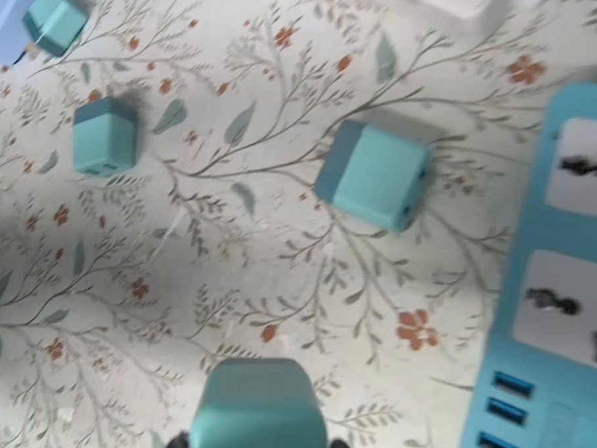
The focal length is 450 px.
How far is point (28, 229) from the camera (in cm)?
37.4
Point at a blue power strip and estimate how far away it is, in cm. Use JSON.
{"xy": [577, 329], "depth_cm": 16.0}
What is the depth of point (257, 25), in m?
0.296
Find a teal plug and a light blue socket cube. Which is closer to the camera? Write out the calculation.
Teal plug: pixel (259, 437), depth ≈ 8.0 cm
Light blue socket cube: pixel (370, 182), depth ≈ 21.1 cm
Comparison: 8.0 < 21.1
Closer: teal plug
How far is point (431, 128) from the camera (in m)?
0.228
